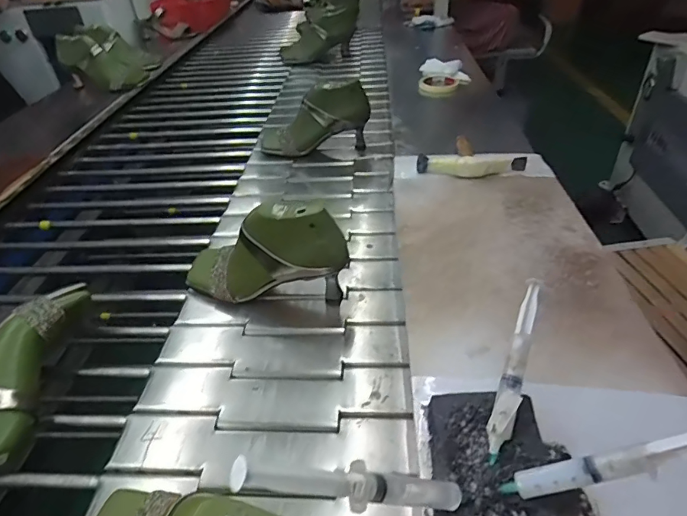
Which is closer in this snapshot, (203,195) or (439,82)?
(203,195)

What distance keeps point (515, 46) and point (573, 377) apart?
1980 mm

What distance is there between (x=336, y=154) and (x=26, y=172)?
0.60m

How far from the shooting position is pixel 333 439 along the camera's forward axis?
0.45m

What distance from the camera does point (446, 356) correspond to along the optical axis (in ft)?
1.49

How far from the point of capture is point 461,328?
482mm

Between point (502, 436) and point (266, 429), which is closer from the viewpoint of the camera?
point (502, 436)

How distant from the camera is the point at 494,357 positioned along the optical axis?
44.5 cm

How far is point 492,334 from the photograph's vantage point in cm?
46.6

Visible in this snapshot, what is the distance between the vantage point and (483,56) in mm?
2126

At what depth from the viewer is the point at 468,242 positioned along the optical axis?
0.58 m

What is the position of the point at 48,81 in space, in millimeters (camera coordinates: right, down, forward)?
(-1147, -683, 1782)

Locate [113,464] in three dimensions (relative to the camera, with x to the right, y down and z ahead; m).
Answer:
(-0.223, 0.200, 0.445)

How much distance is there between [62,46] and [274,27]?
4.505 feet

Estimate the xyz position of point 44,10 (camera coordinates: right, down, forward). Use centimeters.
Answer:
(-106.3, -87.6, 162.8)

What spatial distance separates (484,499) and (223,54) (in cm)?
182.3

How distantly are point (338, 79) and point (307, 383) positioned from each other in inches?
44.46

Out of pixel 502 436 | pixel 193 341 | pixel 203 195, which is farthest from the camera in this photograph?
pixel 203 195

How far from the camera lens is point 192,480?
0.42 metres

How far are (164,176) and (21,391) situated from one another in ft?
1.96

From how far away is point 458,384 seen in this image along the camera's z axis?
430 millimetres

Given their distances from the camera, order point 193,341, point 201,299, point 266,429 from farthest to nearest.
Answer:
point 201,299
point 193,341
point 266,429

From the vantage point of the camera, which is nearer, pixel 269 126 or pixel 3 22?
pixel 269 126
